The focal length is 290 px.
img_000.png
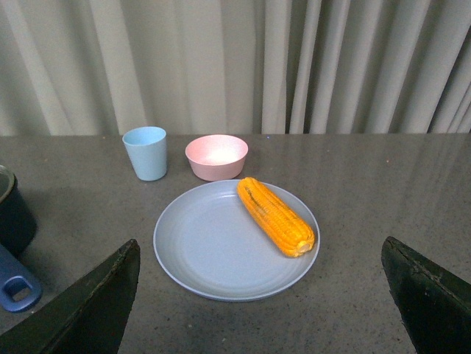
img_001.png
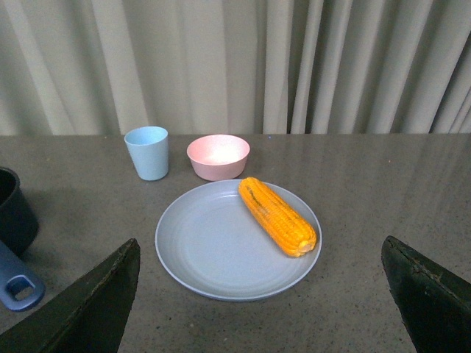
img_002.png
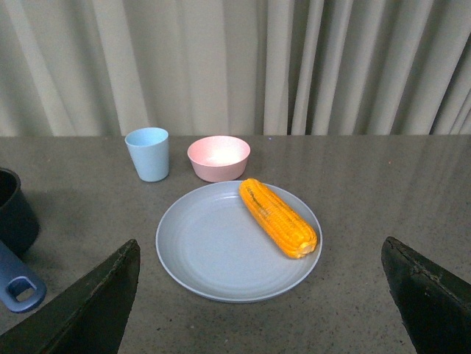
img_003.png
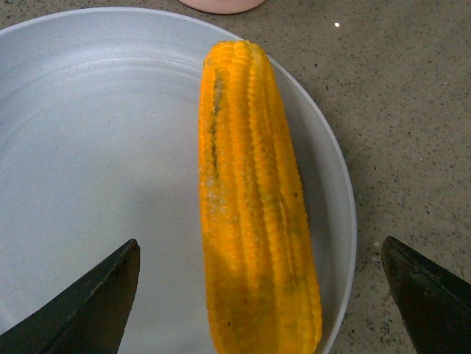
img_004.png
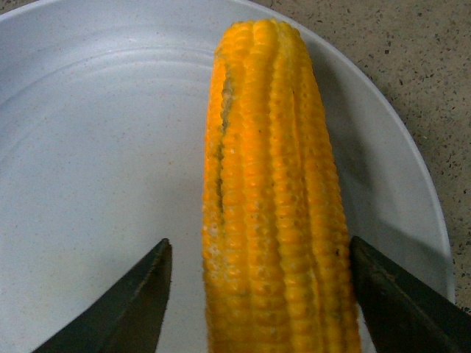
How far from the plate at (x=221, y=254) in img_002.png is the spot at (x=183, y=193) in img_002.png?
~16.9 cm.
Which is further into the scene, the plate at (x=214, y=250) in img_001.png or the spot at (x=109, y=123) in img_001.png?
The spot at (x=109, y=123) in img_001.png.
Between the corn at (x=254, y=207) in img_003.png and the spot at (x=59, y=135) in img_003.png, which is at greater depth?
The spot at (x=59, y=135) in img_003.png.
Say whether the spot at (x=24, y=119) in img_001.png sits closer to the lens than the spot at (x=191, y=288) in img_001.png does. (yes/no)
No.
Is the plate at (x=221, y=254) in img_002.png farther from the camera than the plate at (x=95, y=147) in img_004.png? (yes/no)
Yes.
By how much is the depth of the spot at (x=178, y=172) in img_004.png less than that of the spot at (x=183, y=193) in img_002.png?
39.6 cm.
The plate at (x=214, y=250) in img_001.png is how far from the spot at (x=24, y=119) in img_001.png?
~66.3 cm.
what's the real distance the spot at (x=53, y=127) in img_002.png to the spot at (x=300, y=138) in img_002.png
~61.2 cm.
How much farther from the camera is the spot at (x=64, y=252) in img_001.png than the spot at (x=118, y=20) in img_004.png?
27.6 cm.
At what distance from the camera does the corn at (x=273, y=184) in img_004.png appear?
~8.6 cm.
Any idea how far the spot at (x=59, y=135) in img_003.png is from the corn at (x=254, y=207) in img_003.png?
~11.8 cm.
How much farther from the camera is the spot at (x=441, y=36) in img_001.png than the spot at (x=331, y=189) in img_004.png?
50.7 cm.
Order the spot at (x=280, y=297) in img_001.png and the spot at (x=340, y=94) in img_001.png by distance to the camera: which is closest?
The spot at (x=280, y=297) in img_001.png.
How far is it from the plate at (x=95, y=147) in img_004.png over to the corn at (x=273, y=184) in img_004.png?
~8.9 cm.
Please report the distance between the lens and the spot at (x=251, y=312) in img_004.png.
~7.8 cm.
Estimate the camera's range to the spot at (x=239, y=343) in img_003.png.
~10.7 cm.
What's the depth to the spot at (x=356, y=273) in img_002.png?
~37.6 cm.
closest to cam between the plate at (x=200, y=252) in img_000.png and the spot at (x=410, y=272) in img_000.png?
The spot at (x=410, y=272) in img_000.png.
